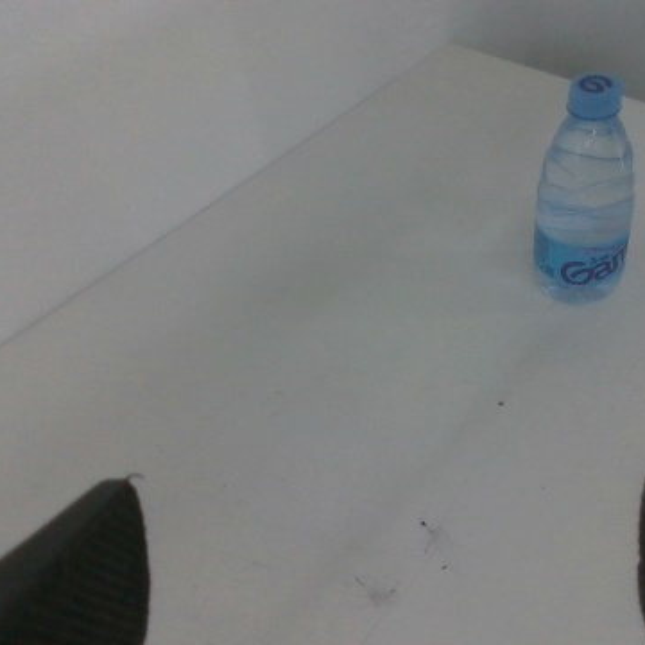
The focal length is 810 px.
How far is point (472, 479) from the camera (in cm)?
50.5
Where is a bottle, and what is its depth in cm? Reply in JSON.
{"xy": [584, 206], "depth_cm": 51.6}
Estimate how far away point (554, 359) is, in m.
0.558
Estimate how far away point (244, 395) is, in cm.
58.6
